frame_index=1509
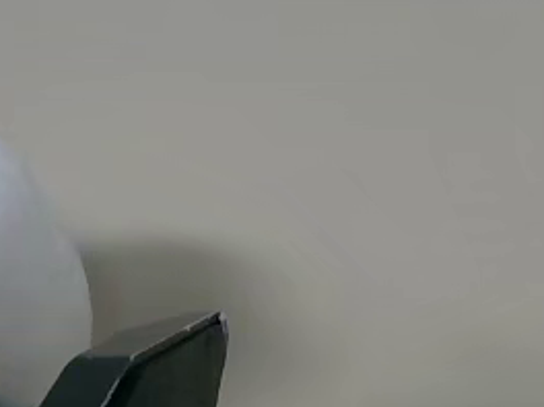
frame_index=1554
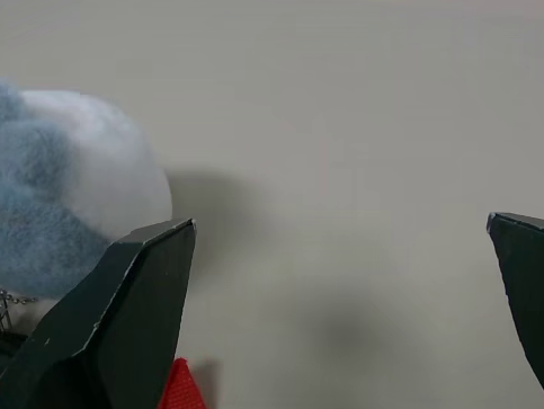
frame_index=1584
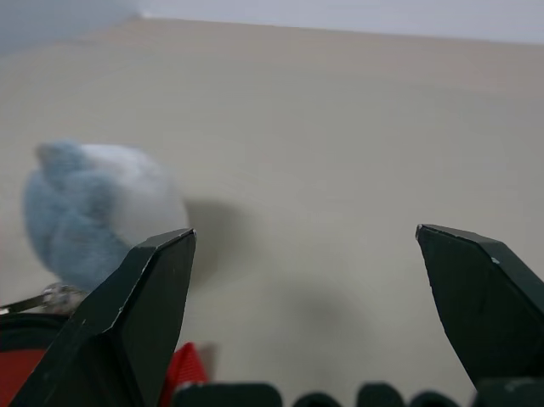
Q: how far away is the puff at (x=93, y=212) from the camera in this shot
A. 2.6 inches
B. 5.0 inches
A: B
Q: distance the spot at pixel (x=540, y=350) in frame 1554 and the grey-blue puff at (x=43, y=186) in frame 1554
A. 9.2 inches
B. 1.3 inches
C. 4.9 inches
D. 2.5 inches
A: C
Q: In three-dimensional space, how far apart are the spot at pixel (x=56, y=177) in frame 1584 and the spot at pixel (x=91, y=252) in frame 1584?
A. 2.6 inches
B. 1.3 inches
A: B
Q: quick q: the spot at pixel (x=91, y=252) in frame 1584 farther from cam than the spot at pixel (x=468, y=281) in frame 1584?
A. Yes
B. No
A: A
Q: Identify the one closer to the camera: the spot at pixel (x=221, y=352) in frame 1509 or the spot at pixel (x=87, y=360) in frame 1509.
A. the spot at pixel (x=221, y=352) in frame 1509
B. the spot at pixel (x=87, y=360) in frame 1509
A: B
